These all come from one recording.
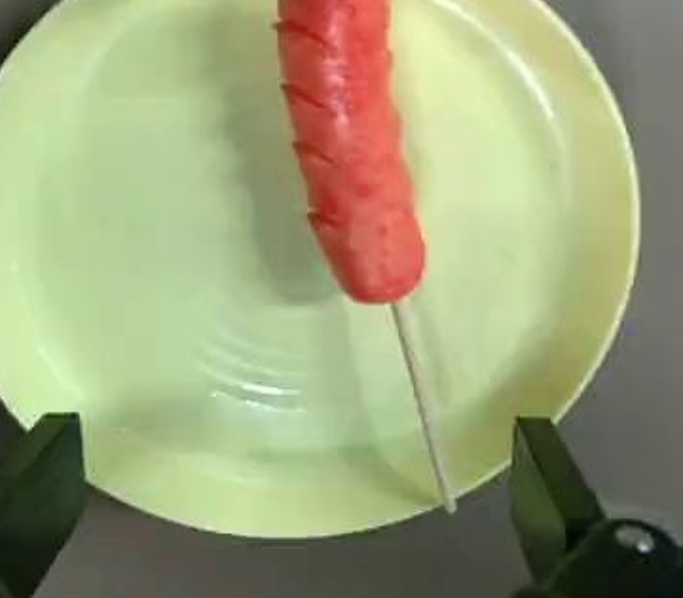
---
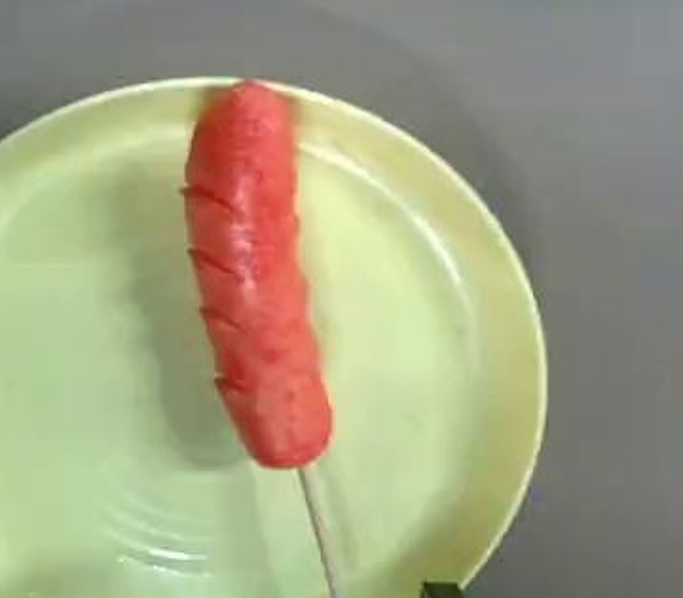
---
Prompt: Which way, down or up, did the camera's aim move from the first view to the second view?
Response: up

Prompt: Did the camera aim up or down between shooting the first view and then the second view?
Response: up

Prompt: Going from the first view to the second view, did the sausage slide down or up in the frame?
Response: down

